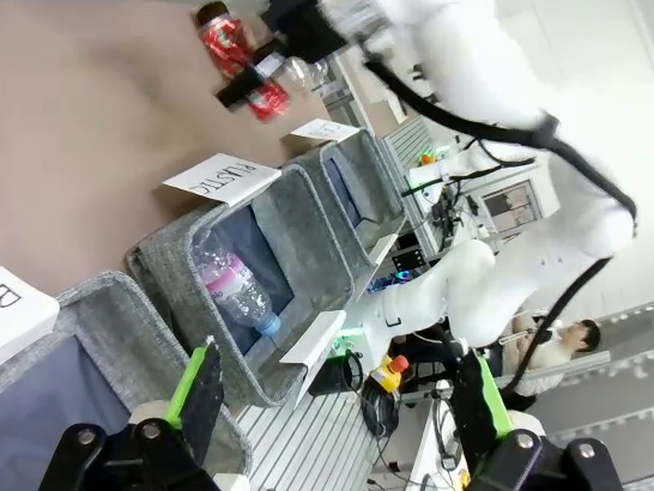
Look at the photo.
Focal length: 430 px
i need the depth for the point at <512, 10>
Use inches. about 87.7in
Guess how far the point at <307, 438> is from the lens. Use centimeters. about 82.1cm
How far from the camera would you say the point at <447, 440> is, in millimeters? about 1155mm
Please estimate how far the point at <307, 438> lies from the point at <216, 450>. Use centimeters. about 48.7cm
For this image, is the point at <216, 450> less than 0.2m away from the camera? nope
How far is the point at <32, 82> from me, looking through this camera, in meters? about 0.381m
